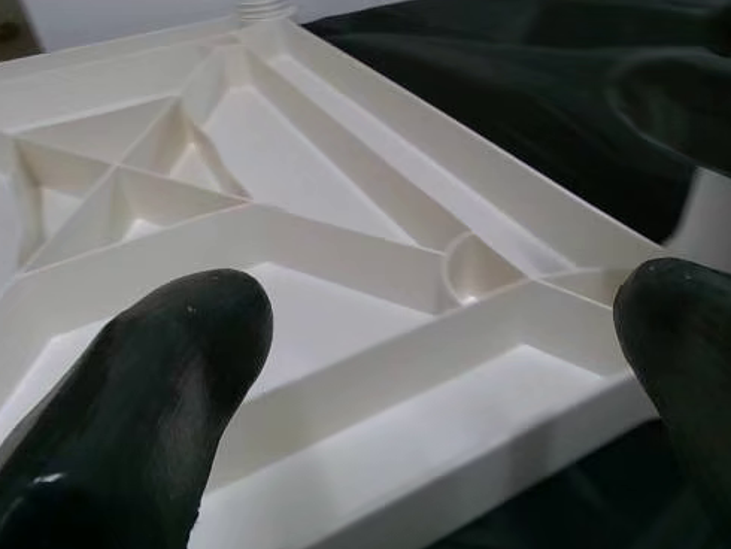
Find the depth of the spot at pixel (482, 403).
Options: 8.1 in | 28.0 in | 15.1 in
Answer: 8.1 in
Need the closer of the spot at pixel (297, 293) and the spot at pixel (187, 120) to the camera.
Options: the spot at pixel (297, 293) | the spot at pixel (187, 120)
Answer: the spot at pixel (297, 293)
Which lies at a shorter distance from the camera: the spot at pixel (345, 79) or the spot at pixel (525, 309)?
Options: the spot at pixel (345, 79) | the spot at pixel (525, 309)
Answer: the spot at pixel (525, 309)
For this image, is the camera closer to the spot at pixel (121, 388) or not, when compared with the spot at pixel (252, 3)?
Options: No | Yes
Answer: Yes
